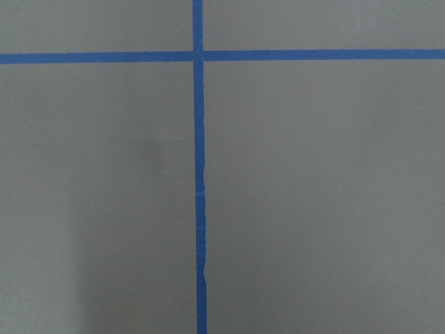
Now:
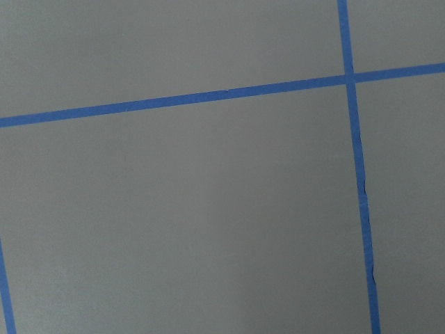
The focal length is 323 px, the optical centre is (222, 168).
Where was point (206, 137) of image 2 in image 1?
[37, 100]
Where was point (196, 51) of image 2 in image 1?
[36, 9]
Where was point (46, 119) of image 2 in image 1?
out of view
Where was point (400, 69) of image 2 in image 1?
[253, 52]
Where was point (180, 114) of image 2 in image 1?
[12, 73]
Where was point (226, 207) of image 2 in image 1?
[50, 179]
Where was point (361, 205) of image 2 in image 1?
[197, 194]
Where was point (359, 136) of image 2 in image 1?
[201, 119]
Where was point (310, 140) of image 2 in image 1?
[148, 117]
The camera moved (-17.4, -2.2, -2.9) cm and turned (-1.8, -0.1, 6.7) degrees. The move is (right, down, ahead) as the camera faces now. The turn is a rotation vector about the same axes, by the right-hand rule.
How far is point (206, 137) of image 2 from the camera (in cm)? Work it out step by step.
Match in image 1: (37, 100)
Lens distortion: small
Without the rotation = (37, 100) rotated by (1.8, 0.1, -6.7) degrees = (29, 112)
Shift in x = 29 - 206 = -177 px
Pixels from centre = 29 - 222 = -193 px
Depth = (focal length * move right - pixels from centre * move ahead) / shift = (323 * (-17.4) - (-193) * (-2.9)) / (-177) = (-5620.2 - 559.7) / (-177) = -6179.9 / (-177) = 34.9 cm
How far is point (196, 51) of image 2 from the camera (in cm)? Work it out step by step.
Match in image 1: (36, 9)
Lens distortion: small
Without the rotation = (36, 9) rotated by (1.8, 0.1, -6.7) degrees = (16, 20)
Shift in x = 16 - 196 = -180 px
Pixels from centre = 16 - 222 = -206 px
Depth = (focal length * move right - pixels from centre * move ahead) / shift = (323 * (-17.4) - (-206) * (-2.9)) / (-180) = (-5620.2 - 597.4) / (-180) = -6217.6 / (-180) = 34.5 cm
